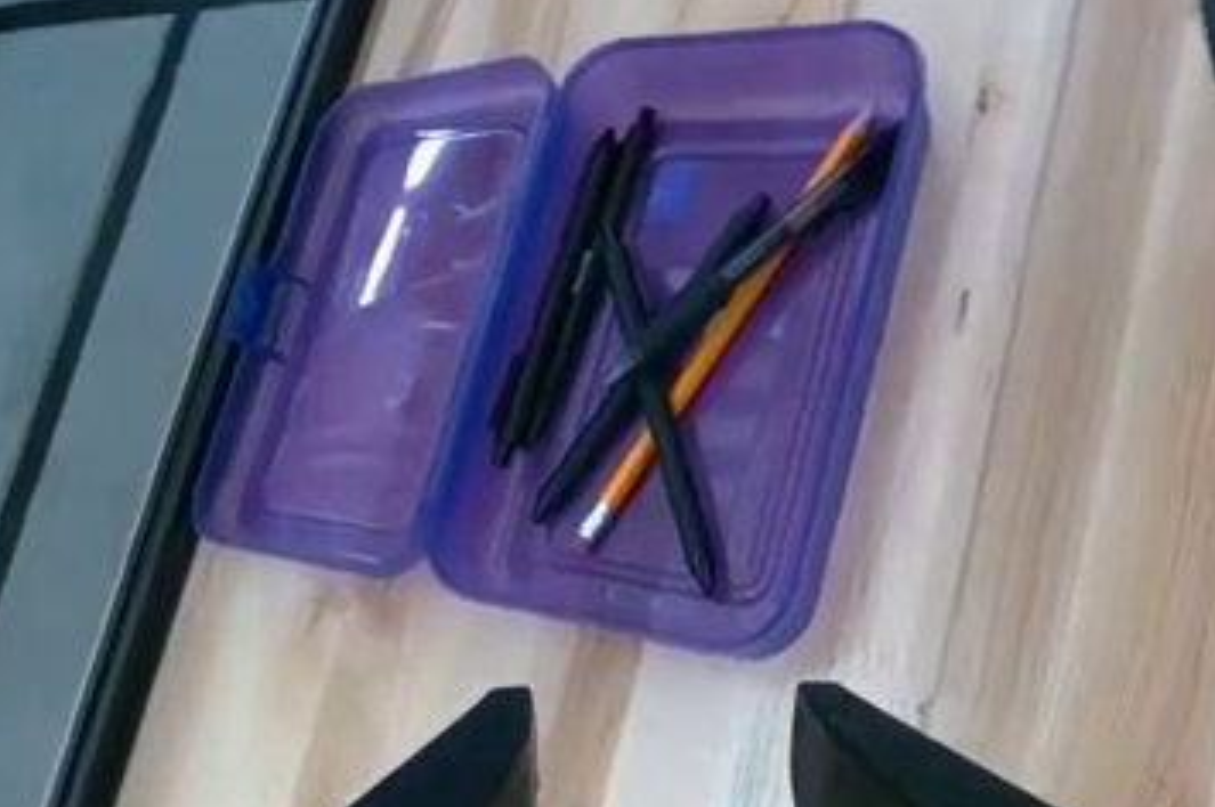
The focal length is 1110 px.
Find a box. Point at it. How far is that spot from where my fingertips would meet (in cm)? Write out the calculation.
Where the fingertips would meet: at (675, 738), depth ≈ 11.0 cm
Box: at (354, 483), depth ≈ 45.9 cm
Ahead = object depth - fingertip depth = 45.9 - 11.0 = 34.9 cm
Right of the fingertips ≈ -10.0 cm
Down from the fingertips ≈ -4.4 cm
Distance = √(ahead² + right² + down²) = √(34.9² + (-10.0)² + (-4.4)²) = 36.6 cm
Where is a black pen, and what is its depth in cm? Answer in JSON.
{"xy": [651, 394], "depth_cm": 39.5}
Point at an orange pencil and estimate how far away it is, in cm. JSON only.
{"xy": [628, 477], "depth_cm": 39.5}
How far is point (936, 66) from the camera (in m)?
0.390
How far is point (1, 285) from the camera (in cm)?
211.4
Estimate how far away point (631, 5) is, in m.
0.463
